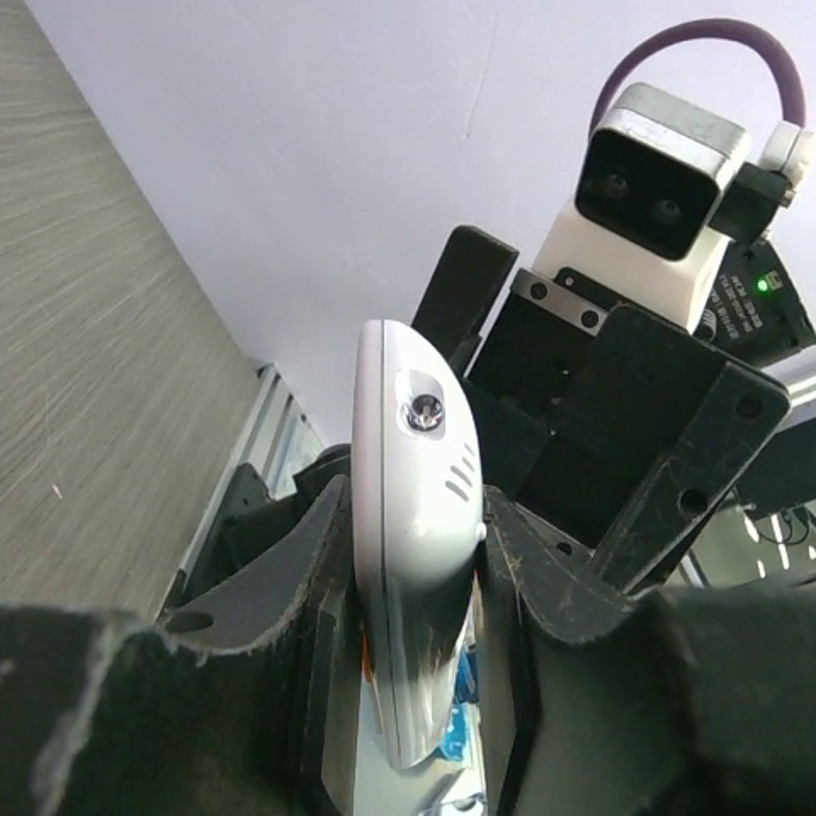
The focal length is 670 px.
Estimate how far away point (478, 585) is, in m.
0.114
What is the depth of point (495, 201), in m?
0.695
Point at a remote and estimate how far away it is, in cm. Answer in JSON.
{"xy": [412, 459], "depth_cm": 9.4}
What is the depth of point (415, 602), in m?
0.099
